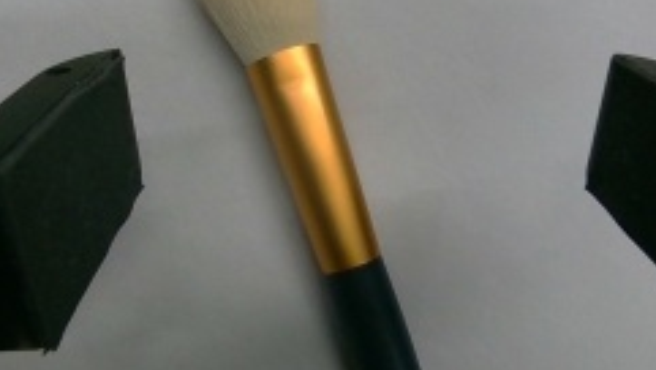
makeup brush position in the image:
(311, 134)
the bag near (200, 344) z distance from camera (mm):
No bag visible
